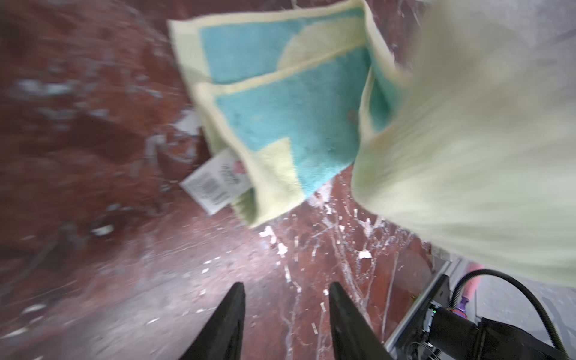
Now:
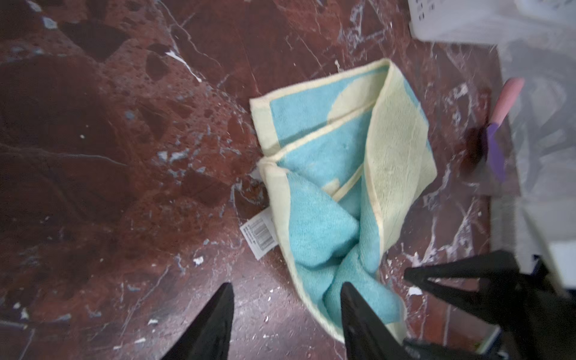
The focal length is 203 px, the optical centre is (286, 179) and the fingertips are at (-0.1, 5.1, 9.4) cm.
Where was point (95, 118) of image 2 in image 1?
out of view
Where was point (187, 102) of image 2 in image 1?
[68, 11]
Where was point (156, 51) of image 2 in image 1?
out of view
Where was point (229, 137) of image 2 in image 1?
[142, 72]
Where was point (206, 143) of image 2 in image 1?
[107, 76]
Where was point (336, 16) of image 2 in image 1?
out of view
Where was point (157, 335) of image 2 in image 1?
[46, 323]
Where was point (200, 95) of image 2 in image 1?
[92, 5]
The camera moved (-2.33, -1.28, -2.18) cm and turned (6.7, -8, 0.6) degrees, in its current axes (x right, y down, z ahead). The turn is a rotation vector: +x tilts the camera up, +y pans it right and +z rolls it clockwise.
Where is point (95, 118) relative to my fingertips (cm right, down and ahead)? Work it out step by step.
Match in image 1: out of view, so can't triangulate
Depth ≈ 12.3 cm
Right of the camera ≈ -11.7 cm
Down from the camera ≈ -3.4 cm
From the fingertips = (right, down, depth) − fingertips = (-11.7, -3.4, 12.3) − (-0.1, 5.1, 9.4) = (-11.6, -8.5, 2.9) cm
Is that point where the fingertips would close? no
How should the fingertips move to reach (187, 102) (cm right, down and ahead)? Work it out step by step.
Match in image 1: (68, 11)
Lens distortion: small
With the camera's turn undone = (68, 11) rotated by (-6.7, 8, -0.6) degrees = (133, 66)
Disparity in x = 133 − 187 = -54 px
Pixels from centre = 133 − 286 = -153 px
Depth = (focal length × move right − pixels from centre × move ahead) ÷ disparity = (203 × (-2.33) − (-153) × (-2.18)) ÷ (-54) = (-472.99 − 333.54) ÷ (-54) = -806.53 ÷ (-54) = 14.9 cm
Right of the camera ≈ -7.4 cm
Down from the camera ≈ -5.3 cm
From the fingertips = (right, down, depth) − fingertips = (-7.4, -5.3, 14.9) − (-0.1, 5.1, 9.4) = (-7.3, -10.4, 5.5) cm
Is that point where the fingertips would close? no
